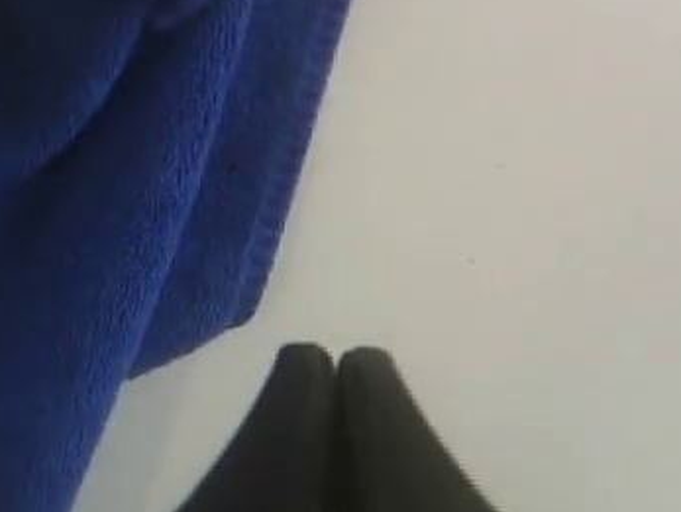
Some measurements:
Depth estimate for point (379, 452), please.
3.6in
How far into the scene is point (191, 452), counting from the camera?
9.5in
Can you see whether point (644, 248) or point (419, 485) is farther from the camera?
Point (644, 248)
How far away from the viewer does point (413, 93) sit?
9.4in
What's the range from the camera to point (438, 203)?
9.6in
